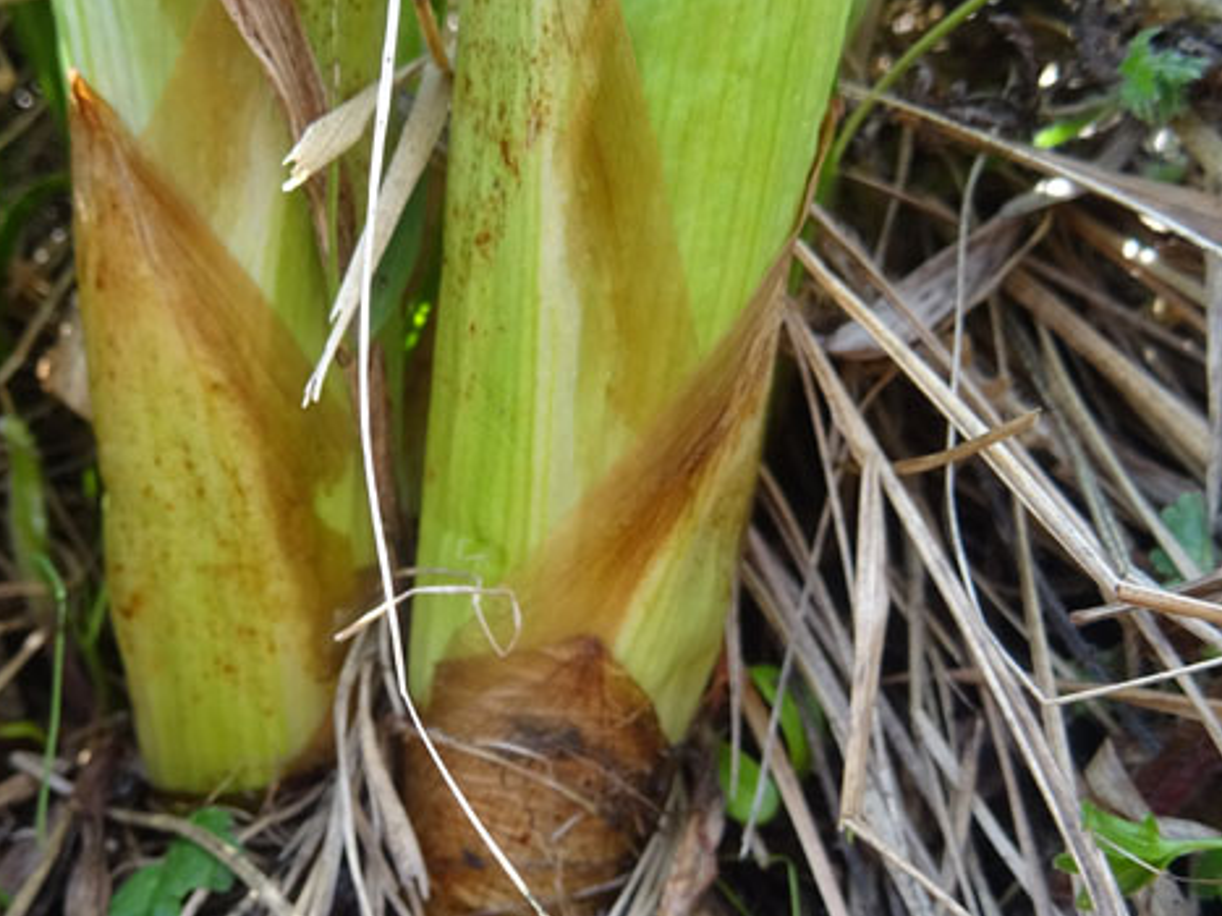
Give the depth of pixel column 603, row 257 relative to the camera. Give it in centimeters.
15.6 centimeters
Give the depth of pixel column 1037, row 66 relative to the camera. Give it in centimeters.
19.7 centimeters
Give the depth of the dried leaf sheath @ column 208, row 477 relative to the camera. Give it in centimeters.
17.2 centimeters
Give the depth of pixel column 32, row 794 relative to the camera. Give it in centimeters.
19.9 centimeters
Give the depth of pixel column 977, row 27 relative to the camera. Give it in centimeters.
20.0 centimeters
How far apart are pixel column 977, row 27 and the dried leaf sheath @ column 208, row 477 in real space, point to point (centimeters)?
10.4 centimeters
